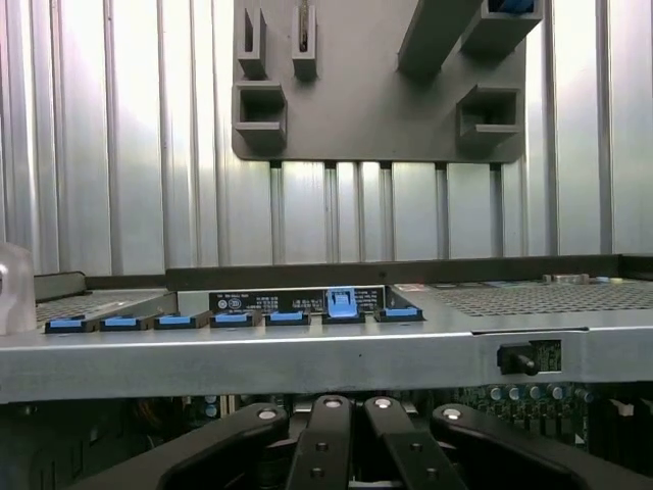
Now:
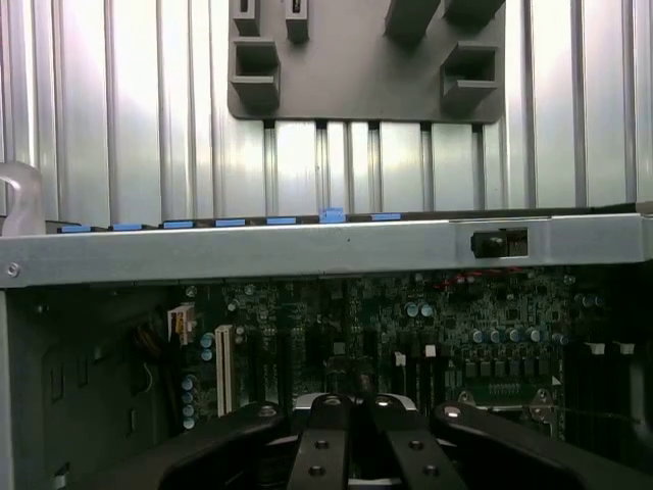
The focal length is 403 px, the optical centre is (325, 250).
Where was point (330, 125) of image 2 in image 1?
[339, 164]
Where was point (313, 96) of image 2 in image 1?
[322, 136]
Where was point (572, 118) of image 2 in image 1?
[598, 157]
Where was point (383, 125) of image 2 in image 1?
[395, 164]
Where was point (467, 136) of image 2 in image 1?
[485, 175]
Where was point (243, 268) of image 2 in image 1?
[244, 386]
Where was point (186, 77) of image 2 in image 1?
[189, 115]
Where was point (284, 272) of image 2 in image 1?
[289, 389]
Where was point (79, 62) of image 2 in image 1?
[79, 102]
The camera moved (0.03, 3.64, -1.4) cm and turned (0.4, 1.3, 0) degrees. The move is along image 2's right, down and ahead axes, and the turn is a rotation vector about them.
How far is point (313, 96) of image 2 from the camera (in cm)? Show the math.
In image 1: (322, 136)
Lens distortion: small
Corrected for the turn = (322, 136) rotated by (-0.4, -1.3, 0) degrees = (313, 139)
Shift in y = 139 - 96 = 43 px
Pixels from centre = 139 - 250 = -111 px
Depth = (focal length * move down - pixels from centre * move ahead) / shift = (403 * 3.64 - (-111) * (-1.4)) / 43 = (1466.92 - 155.4) / 43 = 1311.52 / 43 = 30.5 cm
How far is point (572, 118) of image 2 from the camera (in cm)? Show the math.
In image 1: (598, 157)
Lens distortion: small
Corrected for the turn = (598, 157) rotated by (-0.4, -1.3, 0) degrees = (584, 161)
Shift in y = 161 - 118 = 43 px
Pixels from centre = 161 - 250 = -89 px
Depth = (focal length * move down - pixels from centre * move ahead) / shift = (403 * 3.64 - (-89) * (-1.4)) / 43 = (1466.92 - 124.6) / 43 = 1342.32 / 43 = 31.2 cm
